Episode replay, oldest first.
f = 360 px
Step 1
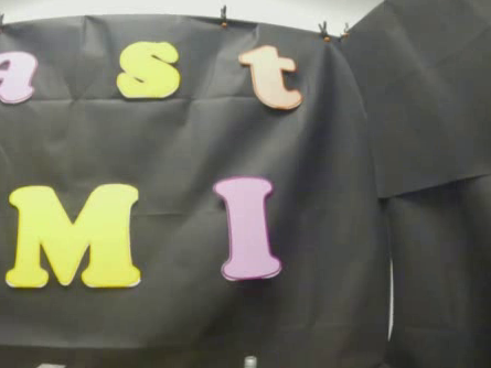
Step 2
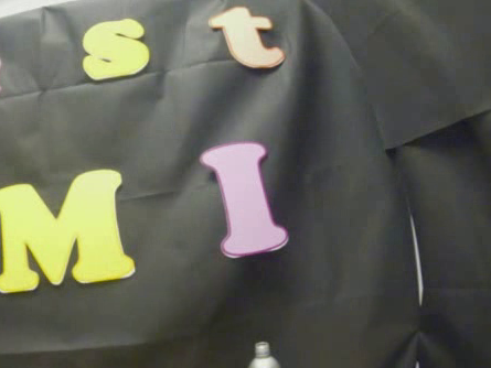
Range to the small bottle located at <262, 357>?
56.9 centimetres

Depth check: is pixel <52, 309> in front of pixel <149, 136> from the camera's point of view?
Yep

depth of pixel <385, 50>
90.0 centimetres

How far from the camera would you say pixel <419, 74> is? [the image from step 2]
80.0 centimetres

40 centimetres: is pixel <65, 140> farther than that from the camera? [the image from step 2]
Yep

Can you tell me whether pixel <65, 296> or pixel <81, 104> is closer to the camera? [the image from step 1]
Pixel <65, 296>

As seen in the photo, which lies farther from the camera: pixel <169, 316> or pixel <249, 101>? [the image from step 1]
Pixel <249, 101>

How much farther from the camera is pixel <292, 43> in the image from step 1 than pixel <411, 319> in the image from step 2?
41.4 centimetres

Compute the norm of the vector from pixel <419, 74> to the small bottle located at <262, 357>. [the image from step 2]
82.7 centimetres

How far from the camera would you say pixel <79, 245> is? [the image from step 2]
74.6 centimetres

